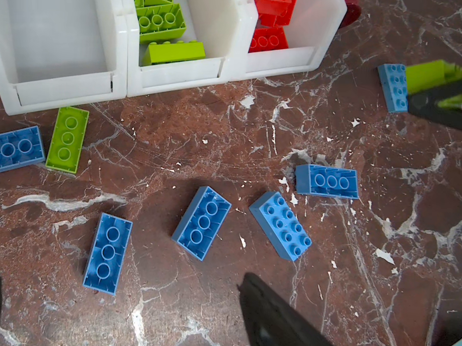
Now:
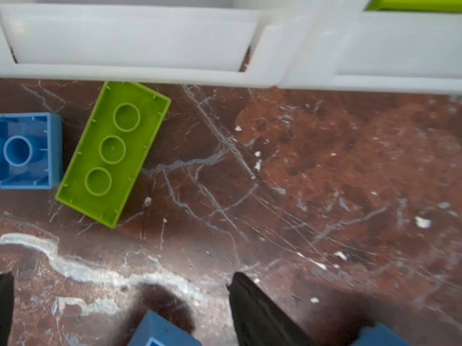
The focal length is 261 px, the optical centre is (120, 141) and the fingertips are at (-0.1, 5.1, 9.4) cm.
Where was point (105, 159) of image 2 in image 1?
[65, 143]
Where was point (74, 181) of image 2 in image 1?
[53, 156]
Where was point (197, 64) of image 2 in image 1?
[94, 93]
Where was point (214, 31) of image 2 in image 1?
[96, 80]
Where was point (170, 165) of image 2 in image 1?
[96, 142]
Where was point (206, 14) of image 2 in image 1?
[92, 75]
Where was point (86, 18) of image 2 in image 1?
[49, 84]
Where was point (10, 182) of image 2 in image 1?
[24, 160]
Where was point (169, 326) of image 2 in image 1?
[112, 215]
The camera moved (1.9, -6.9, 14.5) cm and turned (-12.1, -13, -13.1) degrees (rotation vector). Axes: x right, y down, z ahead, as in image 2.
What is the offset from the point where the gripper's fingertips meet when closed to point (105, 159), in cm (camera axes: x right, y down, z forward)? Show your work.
Match in image 1: (65, 143)
Lens distortion: small
With the camera's turn undone = (65, 143) rotated by (12.1, 13, 13.1) degrees = (131, 82)
Shift in y = 82 - 159 = -77 px
Pixels from centre = 82 - 141 = -59 px
Depth = (focal length * move down - pixels from centre * move ahead) / shift = (261 * (-6.9) - (-59) * 14.5) / (-77) = (-1800.9 - (-855.5)) / (-77) = -945.4 / (-77) = 12.3 cm
Right of the camera = (x - centre x) * depth / focal length = (105 - 120) * 12.3 / 261 = -0.7 cm
Down from the camera = (y - centre y) * depth / focal length = (159 - 141) * 12.3 / 261 = 0.8 cm
Offset = (right, down, depth) - fingertips = (-0.7, 0.8, 12.3) - (-0.1, 5.1, 9.4) = (-0.6, -4.3, 2.9) cm
Between the fingers? no
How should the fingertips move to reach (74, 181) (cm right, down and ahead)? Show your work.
Match in image 1: (53, 156)
Lens distortion: small
With the camera's turn undone = (53, 156) rotated by (12.1, 13, 13.1) degrees = (117, 92)
Shift in y = 92 - 181 = -89 px
Pixels from centre = 92 - 141 = -49 px
Depth = (focal length * move down - pixels from centre * move ahead) / shift = (261 * (-6.9) - (-49) * 14.5) / (-89) = (-1800.9 - (-710.5)) / (-89) = -1090.4 / (-89) = 12.3 cm
Right of the camera: about -2.1 cm
Down from the camera: about 1.7 cm
Offset = (right, down, depth) - fingertips = (-2.1, 1.7, 12.3) - (-0.1, 5.1, 9.4) = (-2.0, -3.4, 2.9) cm
Between the fingers? no
